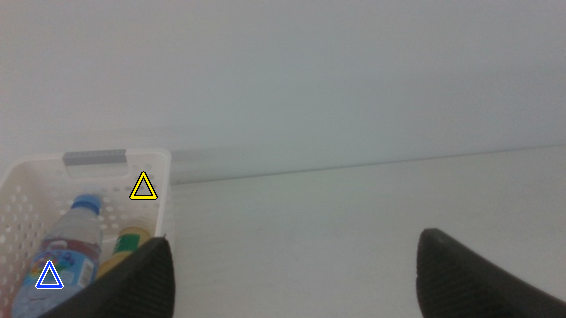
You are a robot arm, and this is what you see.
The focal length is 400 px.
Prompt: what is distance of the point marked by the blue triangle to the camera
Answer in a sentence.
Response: The camera is 409 millimeters from the point marked by the blue triangle.

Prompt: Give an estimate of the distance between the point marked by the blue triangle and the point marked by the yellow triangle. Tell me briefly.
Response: About 153 millimeters.

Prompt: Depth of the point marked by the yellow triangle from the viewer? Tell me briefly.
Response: About 525 millimeters.

